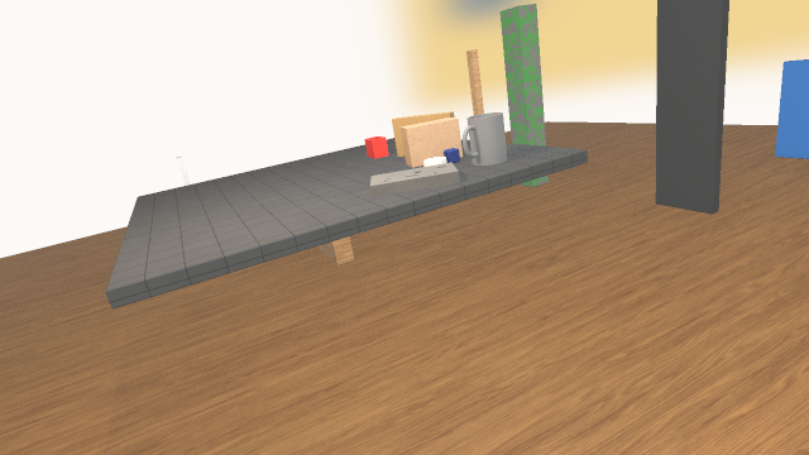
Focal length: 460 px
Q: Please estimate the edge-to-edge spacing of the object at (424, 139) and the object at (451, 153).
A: ~10 mm.
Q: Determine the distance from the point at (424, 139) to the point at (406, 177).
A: ~227 mm.
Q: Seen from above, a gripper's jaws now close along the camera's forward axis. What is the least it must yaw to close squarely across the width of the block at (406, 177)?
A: ~2°.
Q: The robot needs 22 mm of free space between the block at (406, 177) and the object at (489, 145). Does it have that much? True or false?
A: True.
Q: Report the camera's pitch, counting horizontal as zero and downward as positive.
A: ~18°.
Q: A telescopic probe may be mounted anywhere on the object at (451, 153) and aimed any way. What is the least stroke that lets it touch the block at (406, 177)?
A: ~95 mm.
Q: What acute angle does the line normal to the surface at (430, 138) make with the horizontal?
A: ~0°.
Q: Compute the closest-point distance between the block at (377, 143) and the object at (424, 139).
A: ~198 mm.
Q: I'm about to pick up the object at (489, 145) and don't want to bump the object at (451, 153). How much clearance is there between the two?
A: ~40 mm.
